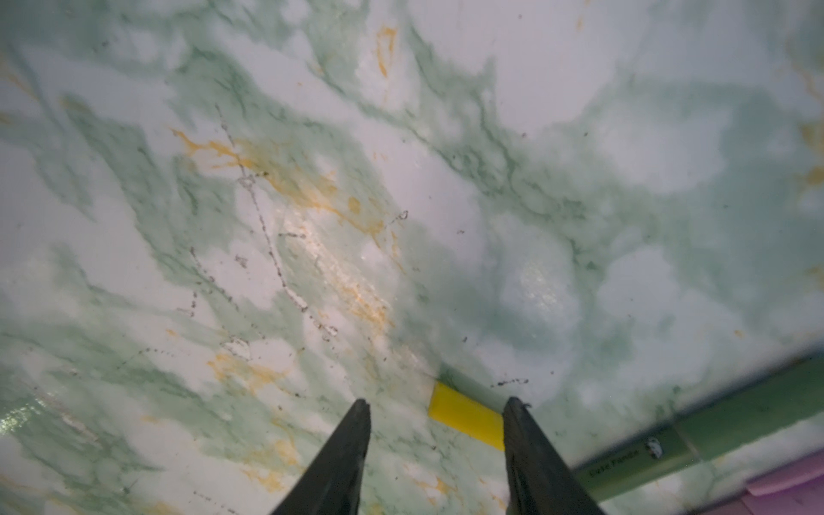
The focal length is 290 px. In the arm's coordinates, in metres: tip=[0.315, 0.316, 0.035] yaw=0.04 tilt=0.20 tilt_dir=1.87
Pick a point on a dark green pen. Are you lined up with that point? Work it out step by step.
Dark green pen: at (735, 424)
Going straight down, the gripper lands at: (434, 368)
Gap right in the image ≈ 0.108 m
Gap up in the image ≈ -0.009 m
Image right, in the arm's axes = (cos(yaw), sin(yaw)) = (cos(0.04), sin(0.04)) = (0.999, 0.040)
Image up, in the arm's axes = (-sin(yaw), cos(yaw)) = (-0.040, 0.999)
Move = gap right × image right + gap up × image up = 0.108 × (0.999, 0.040) + (-0.009) × (-0.040, 0.999) = (0.108, -0.005) m
New position = tip + move = (0.315, 0.316) + (0.108, -0.005) = (0.423, 0.311) m
Distance to move = √(0.108² + (-0.005)²) = 0.108 m
Lined up (within 0.02 m)? 0.108 ≥ 0.02, so no
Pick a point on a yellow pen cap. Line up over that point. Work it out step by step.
Yellow pen cap: at (464, 419)
Going straight down, the gripper lands at: (434, 368)
Gap right in the image ≈ 0.012 m
Gap up in the image ≈ -0.018 m
Image right, in the arm's axes = (cos(yaw), sin(yaw)) = (cos(0.04), sin(0.04)) = (0.999, 0.040)
Image up, in the arm's axes = (-sin(yaw), cos(yaw)) = (-0.040, 0.999)
Move = gap right × image right + gap up × image up = 0.012 × (0.999, 0.040) + (-0.018) × (-0.040, 0.999) = (0.013, -0.018) m
New position = tip + move = (0.315, 0.316) + (0.013, -0.018) = (0.328, 0.298) m
Distance to move = √(0.013² + (-0.018)²) = 0.022 m
Already lined up (within 0.02 m)? 0.022 ≥ 0.02, so no
